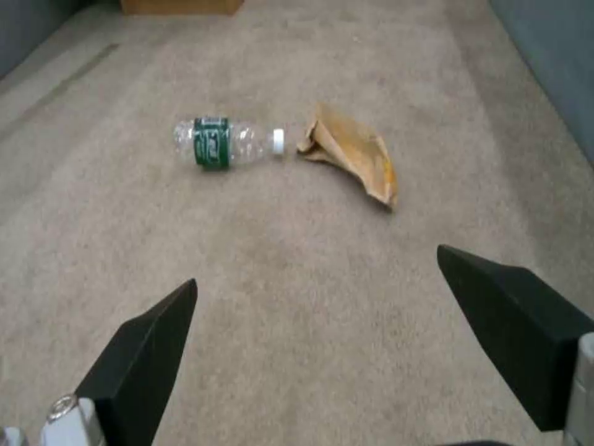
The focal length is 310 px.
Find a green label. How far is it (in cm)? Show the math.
Location: (211, 131)
Edges: (194, 143), (228, 143)
Size in the image = 228 − 194 = 34 px
Actual size ≈ 5.1 cm
Distance from the camera = focal length × actual size / size in the image = 310 × 5.1 / 34 = 46.5 cm
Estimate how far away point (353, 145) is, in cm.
44.8
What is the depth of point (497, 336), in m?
0.094
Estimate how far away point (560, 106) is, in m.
0.538
